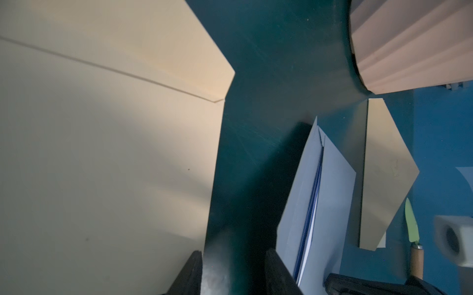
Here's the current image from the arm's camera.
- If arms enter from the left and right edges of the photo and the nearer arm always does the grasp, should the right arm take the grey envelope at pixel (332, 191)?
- yes
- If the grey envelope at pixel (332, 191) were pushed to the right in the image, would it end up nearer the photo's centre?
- no
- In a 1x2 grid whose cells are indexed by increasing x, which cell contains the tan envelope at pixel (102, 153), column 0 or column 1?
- column 0
